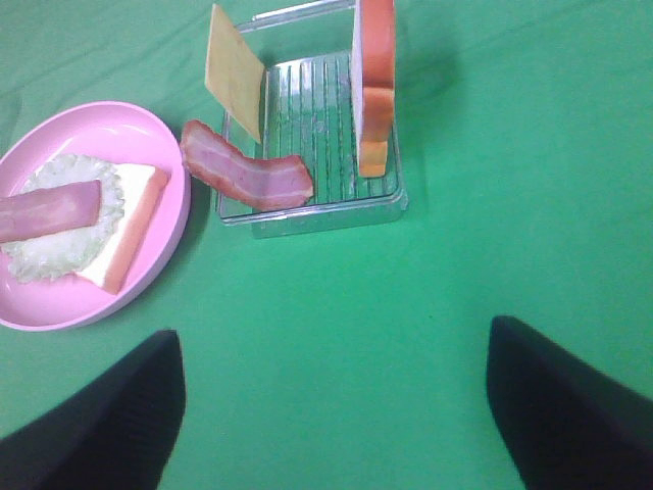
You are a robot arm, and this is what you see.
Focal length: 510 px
Question: Pulling the plate @ (109, 130) toward the side edge of the photo it's farthest from: right or left?
Answer: right

Question: If the camera pans left, will the plate @ (109, 130) drift toward the middle of the frame?
Answer: yes

